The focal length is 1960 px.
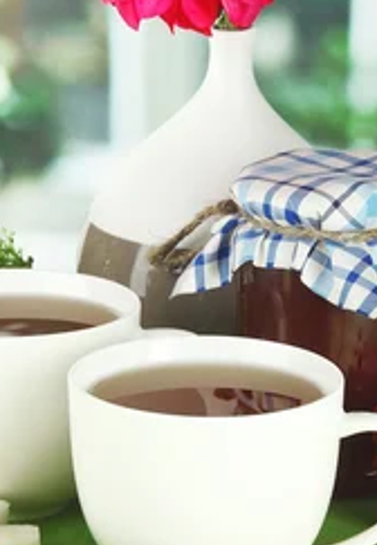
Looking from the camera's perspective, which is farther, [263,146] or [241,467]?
[263,146]

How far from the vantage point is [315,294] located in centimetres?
103

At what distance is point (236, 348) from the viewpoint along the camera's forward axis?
0.98m

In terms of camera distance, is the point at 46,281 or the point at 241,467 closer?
the point at 241,467

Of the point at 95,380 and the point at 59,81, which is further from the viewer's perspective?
the point at 59,81

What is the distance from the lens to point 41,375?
99cm

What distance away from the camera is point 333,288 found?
1014 millimetres

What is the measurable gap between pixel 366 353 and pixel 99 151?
260 cm

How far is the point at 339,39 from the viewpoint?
11.8 feet

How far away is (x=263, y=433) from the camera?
88 centimetres

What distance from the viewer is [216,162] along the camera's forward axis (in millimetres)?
1161

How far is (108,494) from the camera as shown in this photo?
0.90 meters

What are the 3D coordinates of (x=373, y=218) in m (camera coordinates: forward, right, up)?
(1.02, 0.10, 0.03)

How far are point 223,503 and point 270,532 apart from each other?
0.10ft

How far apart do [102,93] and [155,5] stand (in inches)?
97.6

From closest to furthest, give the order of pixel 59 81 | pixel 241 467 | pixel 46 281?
pixel 241 467 → pixel 46 281 → pixel 59 81

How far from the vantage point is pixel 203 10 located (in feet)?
3.65

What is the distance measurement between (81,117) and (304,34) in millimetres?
431

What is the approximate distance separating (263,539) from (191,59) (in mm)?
2601

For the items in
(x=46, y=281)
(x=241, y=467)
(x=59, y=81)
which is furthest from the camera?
(x=59, y=81)

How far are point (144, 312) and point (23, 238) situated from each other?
2579mm

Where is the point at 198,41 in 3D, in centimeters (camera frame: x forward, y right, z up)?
(346, 2, 41)

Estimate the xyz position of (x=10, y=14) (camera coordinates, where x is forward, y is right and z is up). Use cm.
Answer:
(357, -32, 47)
